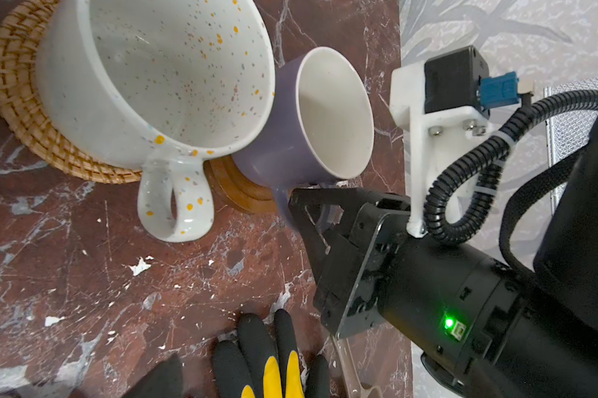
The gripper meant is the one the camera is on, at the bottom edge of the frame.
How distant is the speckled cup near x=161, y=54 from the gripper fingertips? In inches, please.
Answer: 8.4
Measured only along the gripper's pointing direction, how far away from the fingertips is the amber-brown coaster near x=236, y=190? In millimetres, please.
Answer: 178
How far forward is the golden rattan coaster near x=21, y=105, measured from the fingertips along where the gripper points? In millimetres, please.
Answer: 112
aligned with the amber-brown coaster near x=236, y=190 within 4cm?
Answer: No.
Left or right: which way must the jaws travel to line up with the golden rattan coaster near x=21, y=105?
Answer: left
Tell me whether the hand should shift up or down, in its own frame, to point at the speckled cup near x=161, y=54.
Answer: up
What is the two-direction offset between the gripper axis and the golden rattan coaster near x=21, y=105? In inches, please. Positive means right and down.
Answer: (-6.1, -2.0)
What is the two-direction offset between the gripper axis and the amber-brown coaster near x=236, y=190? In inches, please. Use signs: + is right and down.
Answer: (-2.6, 1.1)
